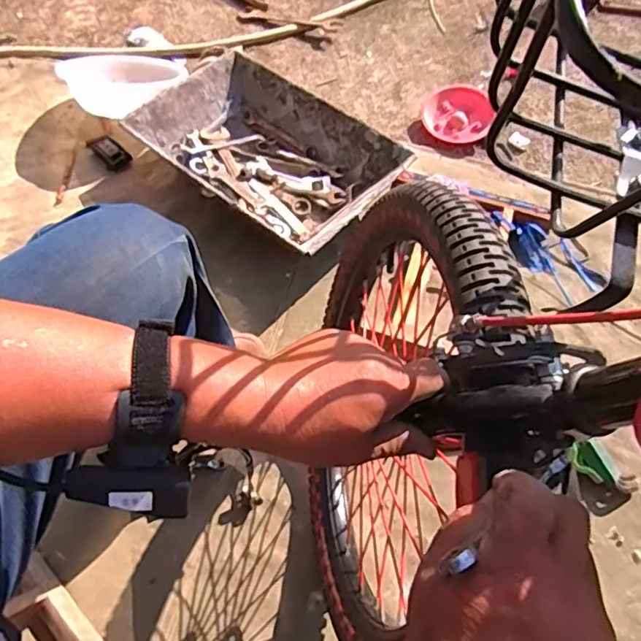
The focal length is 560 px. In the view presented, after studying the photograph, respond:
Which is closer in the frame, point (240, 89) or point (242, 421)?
point (242, 421)

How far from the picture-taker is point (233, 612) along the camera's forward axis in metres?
0.725

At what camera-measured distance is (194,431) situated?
318 mm

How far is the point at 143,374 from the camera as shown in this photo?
305 mm

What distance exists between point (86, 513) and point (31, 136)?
80.9 cm

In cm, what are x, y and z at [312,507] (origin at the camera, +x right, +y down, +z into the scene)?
(-1.0, 25.5, 75.7)

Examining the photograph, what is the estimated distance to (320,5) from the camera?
1429 millimetres

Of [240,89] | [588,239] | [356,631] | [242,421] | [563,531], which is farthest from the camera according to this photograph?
[240,89]

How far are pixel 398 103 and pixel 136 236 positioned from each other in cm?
98.6

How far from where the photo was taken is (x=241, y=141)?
3.690ft

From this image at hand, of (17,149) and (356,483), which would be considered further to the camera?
(17,149)

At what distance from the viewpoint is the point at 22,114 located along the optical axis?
1.192 m

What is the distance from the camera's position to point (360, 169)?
3.520 feet

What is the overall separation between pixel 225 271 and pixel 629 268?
0.781 metres

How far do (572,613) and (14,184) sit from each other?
1181 millimetres

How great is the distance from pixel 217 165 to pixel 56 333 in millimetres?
847

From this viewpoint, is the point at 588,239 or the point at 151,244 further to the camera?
the point at 588,239

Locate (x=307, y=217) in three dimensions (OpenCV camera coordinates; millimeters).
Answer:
(-24, -195, 1054)

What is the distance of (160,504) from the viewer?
32.9 centimetres

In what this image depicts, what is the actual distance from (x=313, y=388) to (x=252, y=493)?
1.698 feet

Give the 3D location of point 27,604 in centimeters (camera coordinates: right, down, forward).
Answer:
(-35.9, 34.9, 68.1)

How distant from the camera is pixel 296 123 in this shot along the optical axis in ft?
3.707

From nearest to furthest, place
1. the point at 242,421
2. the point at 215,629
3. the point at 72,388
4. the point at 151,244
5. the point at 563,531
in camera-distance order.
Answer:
1. the point at 563,531
2. the point at 72,388
3. the point at 242,421
4. the point at 151,244
5. the point at 215,629
